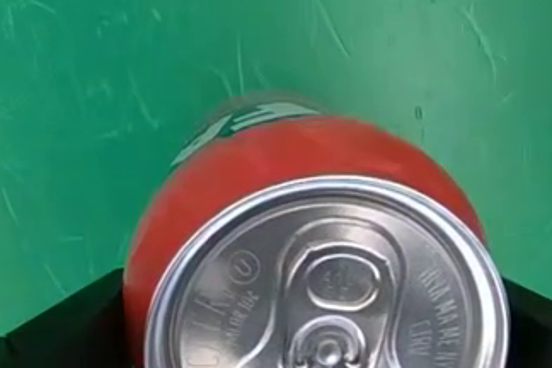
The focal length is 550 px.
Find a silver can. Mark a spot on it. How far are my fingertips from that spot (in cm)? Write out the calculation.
Where the fingertips would meet: at (307, 291), depth: about 10.9 cm
Silver can: at (327, 333), depth: about 7.6 cm
Forward = object depth - fingertip depth = 7.6 - 10.9 = -3.3 cm
Right of the fingertips: about 0.0 cm
Down from the fingertips: about 0.0 cm
Straight-line distance = sqrt(forward^2 + right^2 + down^2) = sqrt((-3.3)^2 + 0.0^2 + 0.0^2) = 3.3 cm
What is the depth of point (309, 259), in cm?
7.3
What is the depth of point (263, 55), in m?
0.195
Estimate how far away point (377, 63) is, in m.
0.191
